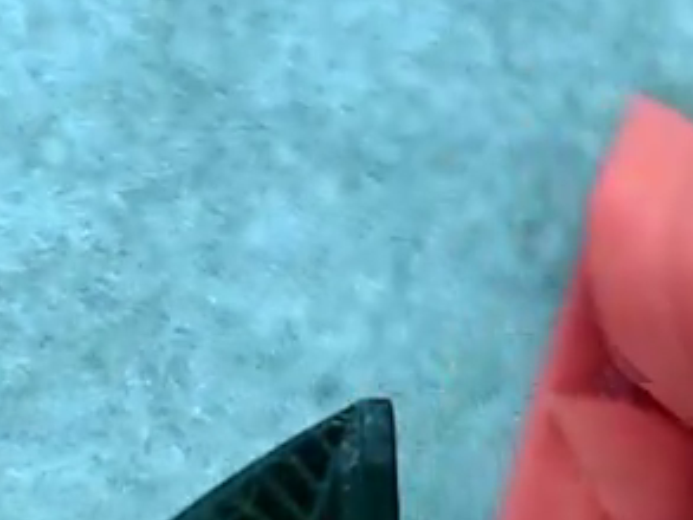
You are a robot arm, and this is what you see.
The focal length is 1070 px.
Compute the depth of point column 76, row 27 in camera coordinates.
(a) 7.2 centimetres
(b) 15.0 centimetres
(b) 15.0 centimetres
What's nearer the camera in this picture, point column 313, row 495 or point column 353, row 5?
(a) point column 313, row 495
(b) point column 353, row 5
(a) point column 313, row 495
In this photo, does point column 258, row 414 lie less than 40 centimetres from the point the shot was taken from?
(a) Yes
(b) No
(a) Yes
